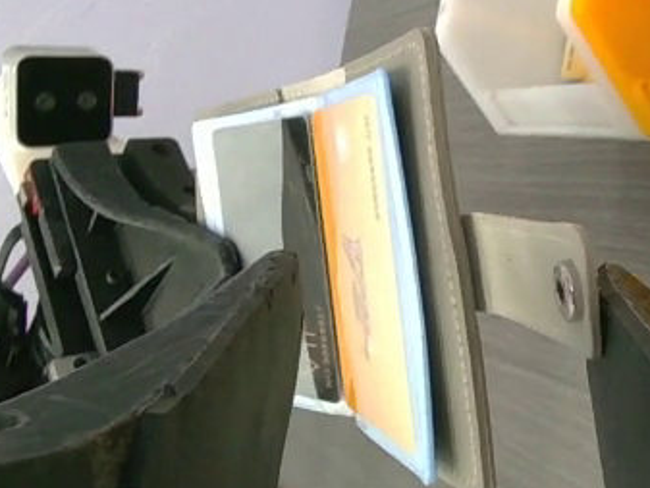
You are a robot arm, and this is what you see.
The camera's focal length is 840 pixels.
Input: Which is nearer to us in this shot, pixel [270, 245] or pixel [328, 31]?
Output: pixel [270, 245]
Input: If I'm looking through this camera, how far away is pixel [392, 326]? Answer in centimetres.
Output: 19.1 cm
Input: How distant is pixel [270, 245] from pixel [207, 18]? Answer in centimetres.
Output: 59.8 cm
Input: how about pixel [359, 355], is it farther than 10 cm from the camera
Output: yep
Input: In this image, which is closer: pixel [207, 18] or pixel [97, 388]?
Output: pixel [97, 388]
Input: How far off is pixel [174, 359] from whoever took this picture? Answer in centimetres.
Output: 10.0 cm
